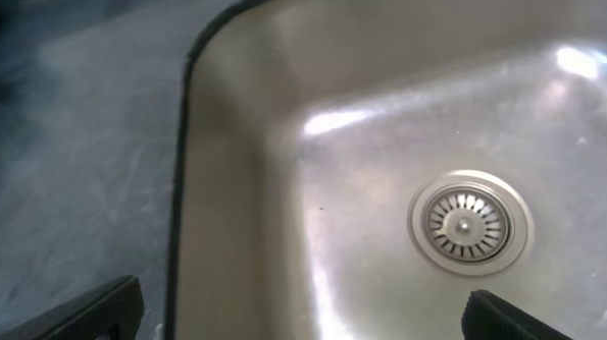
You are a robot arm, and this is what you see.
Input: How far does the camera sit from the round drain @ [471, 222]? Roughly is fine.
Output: 15 inches
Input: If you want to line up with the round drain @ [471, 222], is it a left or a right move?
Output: Right
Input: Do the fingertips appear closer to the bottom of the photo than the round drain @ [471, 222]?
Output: Yes
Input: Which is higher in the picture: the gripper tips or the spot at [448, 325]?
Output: The gripper tips
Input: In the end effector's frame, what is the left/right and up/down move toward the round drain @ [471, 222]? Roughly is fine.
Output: Right: 7 inches, down: 5 inches
